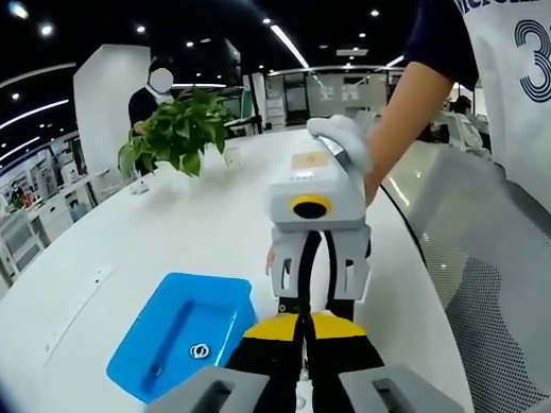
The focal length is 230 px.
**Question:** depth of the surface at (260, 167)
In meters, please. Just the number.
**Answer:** 0.855

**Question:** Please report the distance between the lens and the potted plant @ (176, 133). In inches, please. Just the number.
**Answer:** 22.3

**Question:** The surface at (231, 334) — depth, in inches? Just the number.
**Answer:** 7.2

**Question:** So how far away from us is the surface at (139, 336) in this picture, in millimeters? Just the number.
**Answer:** 186

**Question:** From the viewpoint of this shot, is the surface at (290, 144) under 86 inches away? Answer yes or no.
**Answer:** yes

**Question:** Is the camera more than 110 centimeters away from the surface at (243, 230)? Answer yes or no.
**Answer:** no

